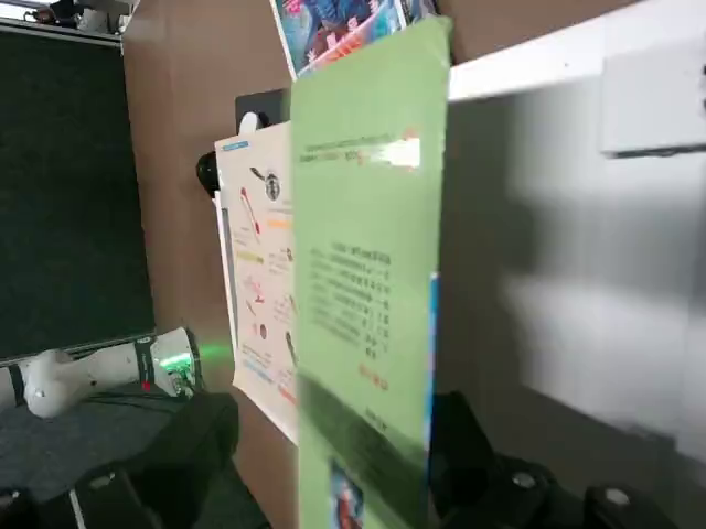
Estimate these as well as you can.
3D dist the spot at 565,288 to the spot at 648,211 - 3.7 centimeters
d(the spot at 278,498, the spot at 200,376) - 52.6 centimeters
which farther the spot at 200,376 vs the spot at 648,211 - The spot at 200,376
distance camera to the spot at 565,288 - 15.1 centimeters
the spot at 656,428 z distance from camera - 13.1 centimeters
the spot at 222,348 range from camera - 97.3 centimeters
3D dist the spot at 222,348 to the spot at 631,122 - 96.4 centimeters
